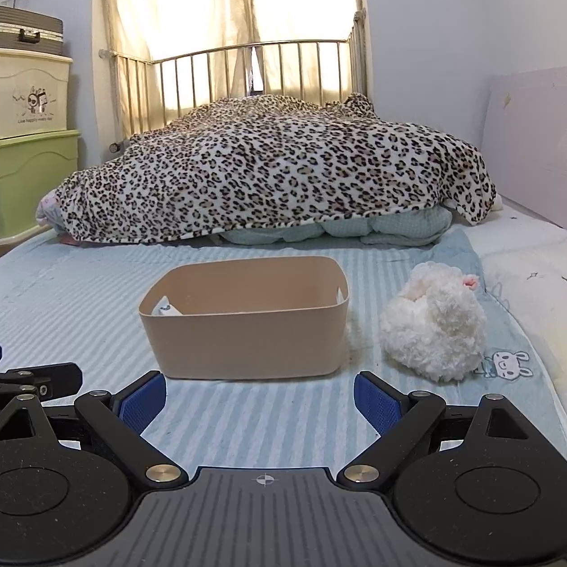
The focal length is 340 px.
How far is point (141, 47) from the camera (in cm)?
170.7
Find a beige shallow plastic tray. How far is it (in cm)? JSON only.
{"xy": [272, 316], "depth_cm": 41.1}
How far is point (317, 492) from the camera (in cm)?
5.3
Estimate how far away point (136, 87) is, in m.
1.770
